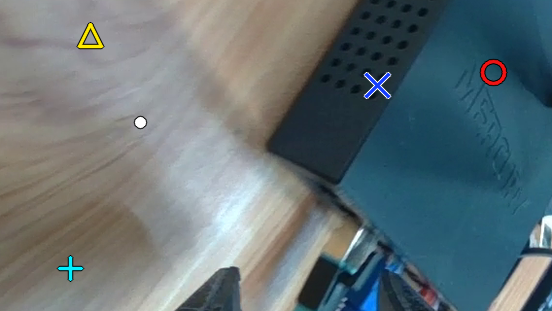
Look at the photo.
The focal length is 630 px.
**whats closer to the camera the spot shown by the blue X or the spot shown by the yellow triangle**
The spot shown by the yellow triangle

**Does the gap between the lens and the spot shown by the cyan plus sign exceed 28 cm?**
No

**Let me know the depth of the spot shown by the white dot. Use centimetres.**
13.4 cm

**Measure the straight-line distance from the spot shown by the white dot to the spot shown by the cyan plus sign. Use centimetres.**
3.4 cm

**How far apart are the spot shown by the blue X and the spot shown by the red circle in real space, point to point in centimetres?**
5.3 cm

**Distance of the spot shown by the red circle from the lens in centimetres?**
19.0 cm

